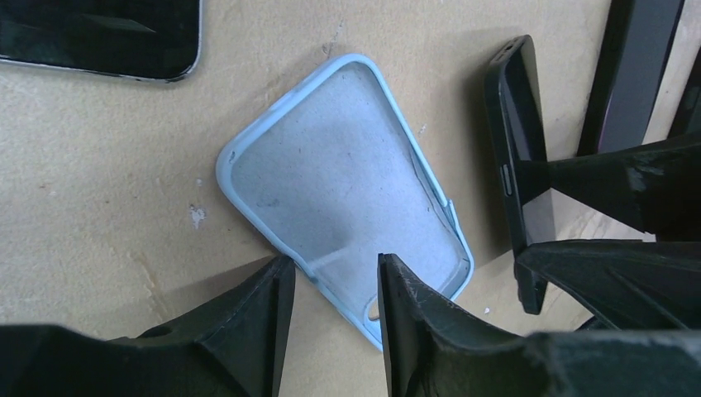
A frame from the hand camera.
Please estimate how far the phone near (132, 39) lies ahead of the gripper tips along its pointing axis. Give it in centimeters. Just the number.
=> 1.8
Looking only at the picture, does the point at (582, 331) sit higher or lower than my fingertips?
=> Lower
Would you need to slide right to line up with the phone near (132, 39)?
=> No
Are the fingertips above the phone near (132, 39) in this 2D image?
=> No
